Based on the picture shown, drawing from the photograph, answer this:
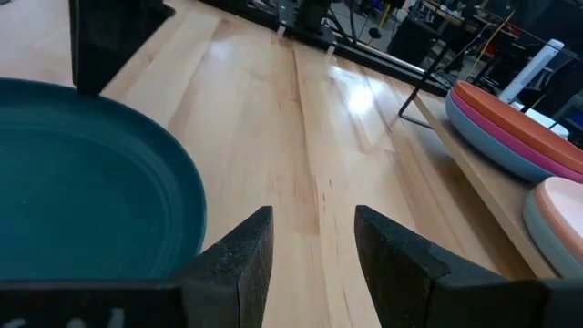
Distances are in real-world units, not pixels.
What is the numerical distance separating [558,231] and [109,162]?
1.144 feet

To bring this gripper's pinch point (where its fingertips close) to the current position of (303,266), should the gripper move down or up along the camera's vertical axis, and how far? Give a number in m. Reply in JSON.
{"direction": "down", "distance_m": 0.052}

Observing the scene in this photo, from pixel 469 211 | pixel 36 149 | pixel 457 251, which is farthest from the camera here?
pixel 469 211

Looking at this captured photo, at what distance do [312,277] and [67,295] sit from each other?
0.186 meters

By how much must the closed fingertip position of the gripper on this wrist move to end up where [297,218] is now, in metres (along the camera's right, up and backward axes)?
(-0.005, -0.024, -0.130)

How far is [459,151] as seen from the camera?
35.8 cm

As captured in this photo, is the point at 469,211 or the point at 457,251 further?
the point at 469,211

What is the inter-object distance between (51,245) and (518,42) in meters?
4.740

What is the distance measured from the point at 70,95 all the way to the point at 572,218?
1.342 feet

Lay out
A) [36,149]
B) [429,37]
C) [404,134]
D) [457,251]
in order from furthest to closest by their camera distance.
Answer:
[429,37]
[404,134]
[457,251]
[36,149]

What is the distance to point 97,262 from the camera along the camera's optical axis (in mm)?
152

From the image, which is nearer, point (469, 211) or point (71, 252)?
point (71, 252)

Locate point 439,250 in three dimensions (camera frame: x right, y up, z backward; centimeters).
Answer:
(3.5, -2.0, -6.9)

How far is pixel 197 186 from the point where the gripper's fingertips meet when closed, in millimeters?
103

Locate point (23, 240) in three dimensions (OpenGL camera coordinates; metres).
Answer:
(-0.135, -0.038, -0.147)

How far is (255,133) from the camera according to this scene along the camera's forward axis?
300 mm

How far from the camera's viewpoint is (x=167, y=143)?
204 mm

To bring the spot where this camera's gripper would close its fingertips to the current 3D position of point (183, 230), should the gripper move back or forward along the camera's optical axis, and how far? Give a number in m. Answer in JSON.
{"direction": "forward", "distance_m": 0.064}

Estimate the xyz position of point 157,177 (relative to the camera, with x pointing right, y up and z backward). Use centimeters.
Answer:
(-9.0, -0.8, -19.8)

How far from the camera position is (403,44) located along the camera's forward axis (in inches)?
146.29

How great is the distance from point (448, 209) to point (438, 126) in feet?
0.402

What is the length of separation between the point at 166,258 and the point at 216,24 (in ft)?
1.409

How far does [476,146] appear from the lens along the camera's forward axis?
0.361m

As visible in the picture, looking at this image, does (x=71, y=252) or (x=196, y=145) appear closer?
(x=71, y=252)

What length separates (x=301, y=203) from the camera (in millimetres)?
253

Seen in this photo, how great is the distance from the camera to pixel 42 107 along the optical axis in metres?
0.198

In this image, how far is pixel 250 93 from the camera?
0.358 metres
